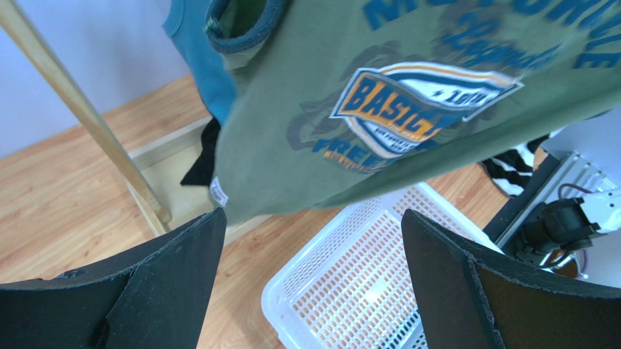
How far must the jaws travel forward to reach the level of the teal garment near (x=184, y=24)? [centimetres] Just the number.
35.4

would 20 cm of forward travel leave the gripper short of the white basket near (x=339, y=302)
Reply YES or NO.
NO

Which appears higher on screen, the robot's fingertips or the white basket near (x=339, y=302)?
the robot's fingertips

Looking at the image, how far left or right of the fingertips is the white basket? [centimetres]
4.3 to the right

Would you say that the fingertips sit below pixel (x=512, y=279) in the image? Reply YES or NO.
NO

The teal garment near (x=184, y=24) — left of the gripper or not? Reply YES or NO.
YES

